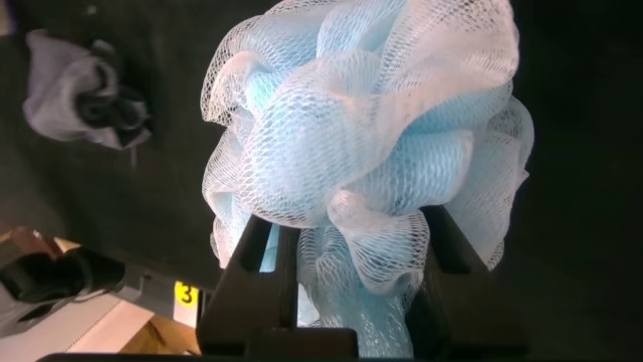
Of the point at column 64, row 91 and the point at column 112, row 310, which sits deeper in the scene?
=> It's the point at column 112, row 310.
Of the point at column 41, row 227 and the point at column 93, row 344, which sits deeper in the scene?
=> It's the point at column 93, row 344.
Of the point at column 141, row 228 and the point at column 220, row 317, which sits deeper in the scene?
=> It's the point at column 141, row 228.
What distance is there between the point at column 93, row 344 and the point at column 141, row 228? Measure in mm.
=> It's about 2020 mm.
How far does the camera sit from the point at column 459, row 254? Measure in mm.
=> Roughly 85 mm.
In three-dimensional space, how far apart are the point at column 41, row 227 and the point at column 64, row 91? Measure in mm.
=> Just about 444 mm.
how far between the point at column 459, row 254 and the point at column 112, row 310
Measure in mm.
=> approx 2486 mm
